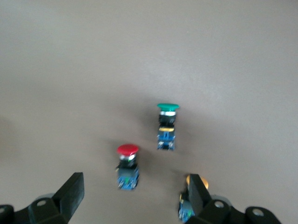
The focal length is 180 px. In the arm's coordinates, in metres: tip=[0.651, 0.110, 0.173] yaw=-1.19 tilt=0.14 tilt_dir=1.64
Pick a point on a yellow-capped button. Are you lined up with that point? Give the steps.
Yellow-capped button: at (186, 211)
Spot straight below the gripper: (156, 137)
Error right in the image ≈ 0.055 m
Error up in the image ≈ -0.129 m
Image right, in the arm's axes = (cos(yaw), sin(yaw)) = (cos(-1.19), sin(-1.19)) = (0.372, -0.928)
Image up, in the arm's axes = (-sin(yaw), cos(yaw)) = (0.928, 0.372)
Move = error right × image right + error up × image up = 0.055 × (0.372, -0.928) + (-0.129) × (0.928, 0.372) = (-0.099, -0.099) m
Target = tip + move = (0.651, 0.110) + (-0.099, -0.099) = (0.552, 0.011) m
Distance to move = √((-0.099)² + (-0.099)²) = 0.140 m
Lined up (within 0.02 m)? 0.140 ≥ 0.02, so no
